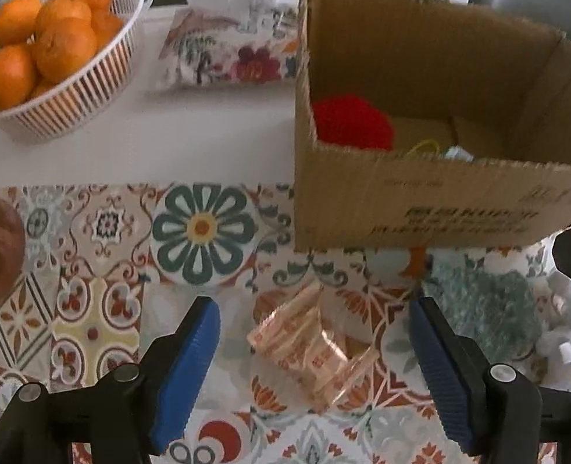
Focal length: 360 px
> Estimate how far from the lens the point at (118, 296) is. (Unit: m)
0.280 meters.
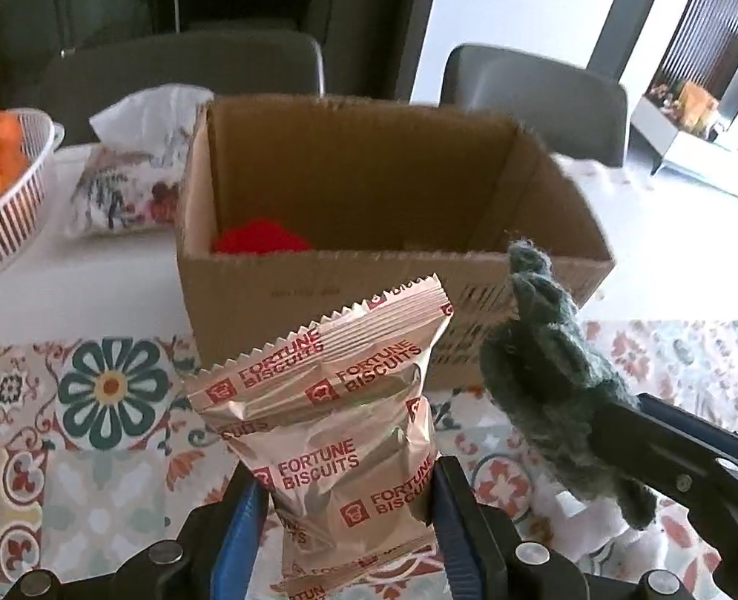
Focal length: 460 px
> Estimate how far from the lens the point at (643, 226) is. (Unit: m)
0.547 meters.
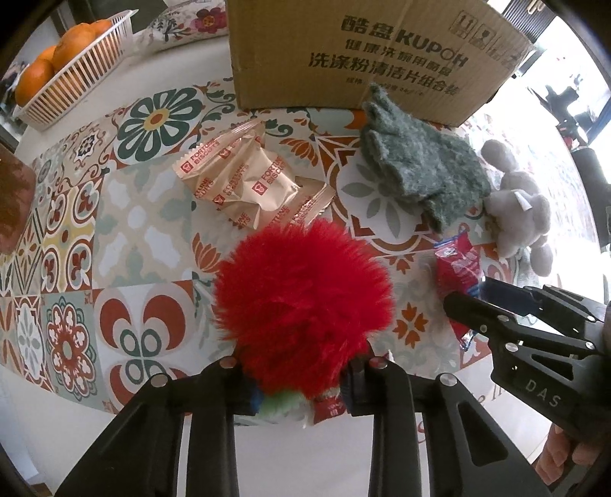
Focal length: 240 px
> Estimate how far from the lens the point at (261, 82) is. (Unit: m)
0.131 meters.
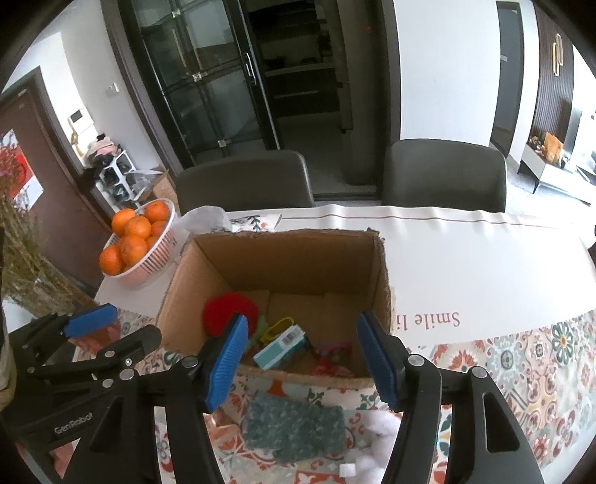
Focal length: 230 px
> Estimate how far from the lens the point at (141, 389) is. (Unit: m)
0.061 meters.
